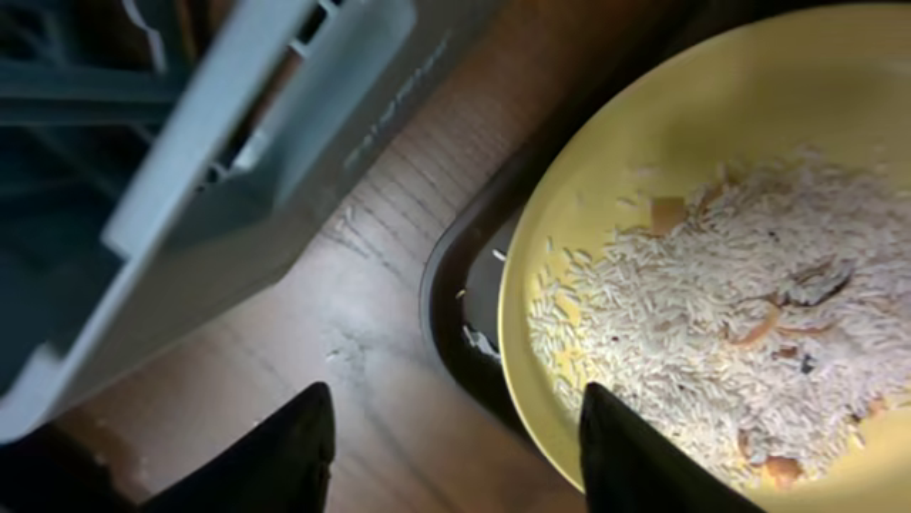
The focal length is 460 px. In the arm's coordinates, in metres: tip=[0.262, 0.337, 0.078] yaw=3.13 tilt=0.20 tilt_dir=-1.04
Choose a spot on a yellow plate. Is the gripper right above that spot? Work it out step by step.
Yellow plate: at (792, 83)
Spot straight below the gripper: (474, 293)
Error right in the image ~ 0.095 m
Error up in the image ~ 0.074 m
Image right, in the arm's axes = (cos(yaw), sin(yaw)) = (cos(3.13), sin(3.13)) = (-1.000, 0.012)
Image up, in the arm's axes = (-sin(yaw), cos(yaw)) = (-0.012, -1.000)
Move = error right * image right + error up * image up = 0.095 * (-1.000, 0.012) + 0.074 * (-0.012, -1.000) = (-0.096, -0.073) m
New position = tip + move = (0.262, 0.337) + (-0.096, -0.073) = (0.166, 0.264) m
Length of the move = sqrt((-0.096)**2 + (-0.073)**2) = 0.121 m
Lined up (within 0.02 m)? 0.121 >= 0.02, so no
